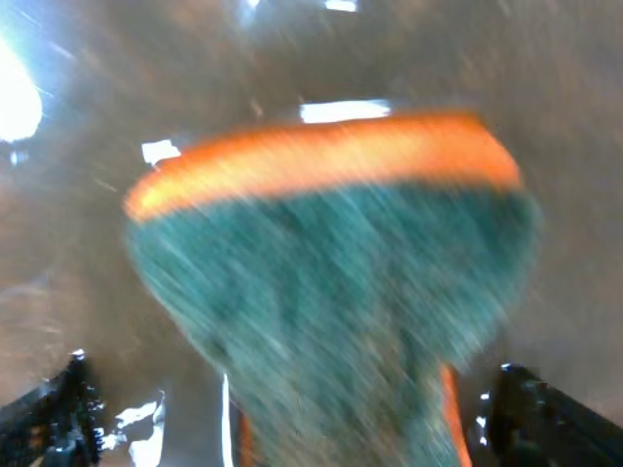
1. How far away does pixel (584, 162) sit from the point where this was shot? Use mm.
Looks like 79 mm.
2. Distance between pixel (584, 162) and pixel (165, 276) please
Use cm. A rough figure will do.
My estimate is 8 cm.
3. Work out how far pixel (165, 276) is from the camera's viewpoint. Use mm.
It's about 74 mm away.
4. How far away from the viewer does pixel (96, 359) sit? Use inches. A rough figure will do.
About 4 in.
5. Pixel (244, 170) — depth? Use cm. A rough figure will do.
Around 7 cm.
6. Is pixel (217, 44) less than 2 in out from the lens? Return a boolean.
False
